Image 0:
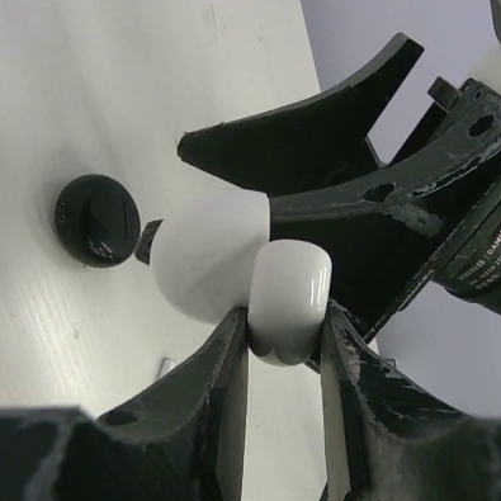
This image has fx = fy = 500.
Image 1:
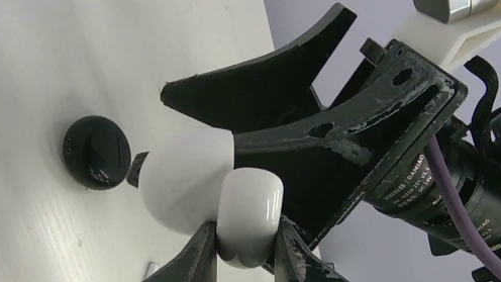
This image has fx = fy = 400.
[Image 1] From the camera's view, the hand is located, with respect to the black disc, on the right.
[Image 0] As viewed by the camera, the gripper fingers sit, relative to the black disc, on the right.
